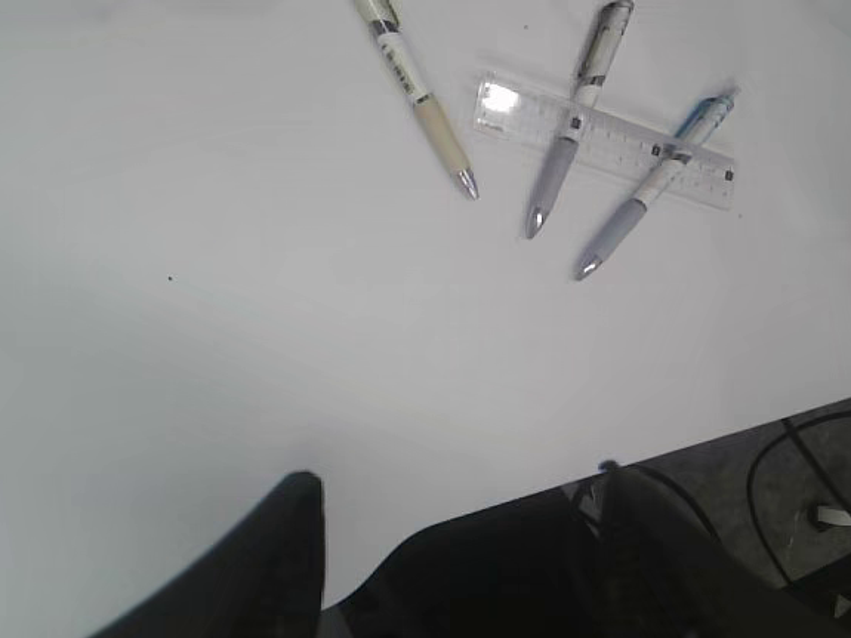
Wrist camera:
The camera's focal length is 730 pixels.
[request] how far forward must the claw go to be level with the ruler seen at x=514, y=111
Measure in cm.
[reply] around 29.1 cm
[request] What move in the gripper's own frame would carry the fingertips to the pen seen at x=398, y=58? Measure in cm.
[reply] left by 2.9 cm, up by 6.9 cm, forward by 27.0 cm
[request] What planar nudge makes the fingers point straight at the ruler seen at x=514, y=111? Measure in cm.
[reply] right by 2.8 cm, up by 4.4 cm
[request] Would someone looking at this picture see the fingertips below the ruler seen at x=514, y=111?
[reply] yes
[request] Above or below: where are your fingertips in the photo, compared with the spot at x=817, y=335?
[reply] below
